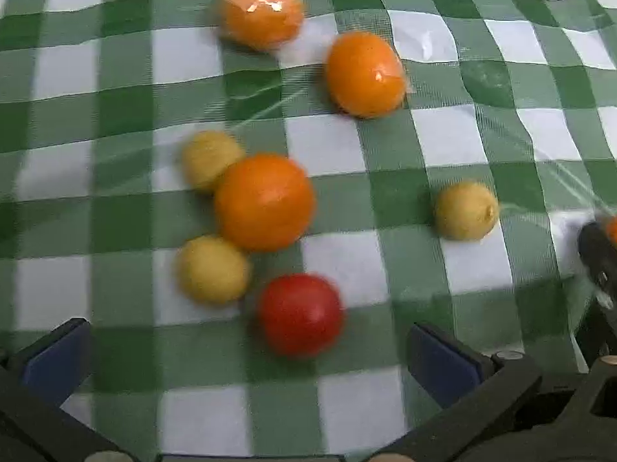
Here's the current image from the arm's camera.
1. With a barrier placed midway between the tan fruit @ (465, 206) and the yellow fruit @ (214, 273), which side of it in the image, right or left, would the arm reach to grab the yellow fruit @ (214, 273)?
left
2. Which of the yellow fruit @ (214, 273) or the tan fruit @ (465, 206) could be slid left, as the camera sees it, without getting any closer to the other?
the yellow fruit
